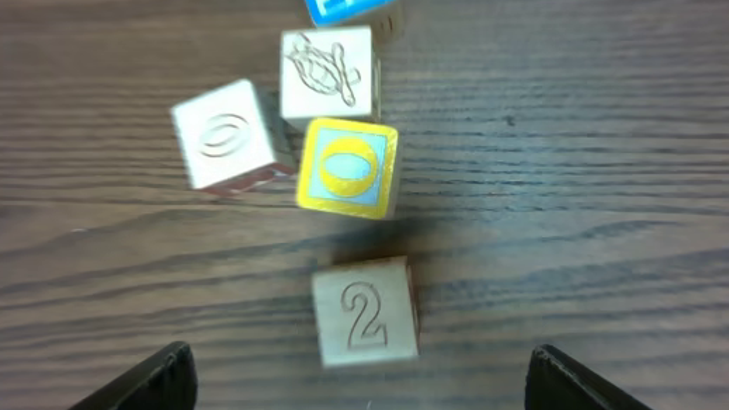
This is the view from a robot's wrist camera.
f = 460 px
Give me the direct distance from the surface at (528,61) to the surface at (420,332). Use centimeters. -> Best guess: 10.8 centimeters.
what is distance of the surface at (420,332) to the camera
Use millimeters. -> 169 millimeters.
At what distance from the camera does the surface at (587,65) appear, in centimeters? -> Roughly 16.6 centimeters from the viewpoint.
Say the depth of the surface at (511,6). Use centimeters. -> Maybe 17.1 centimeters.
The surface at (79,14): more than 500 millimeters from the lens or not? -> Nope.
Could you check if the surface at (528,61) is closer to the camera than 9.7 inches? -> Yep.
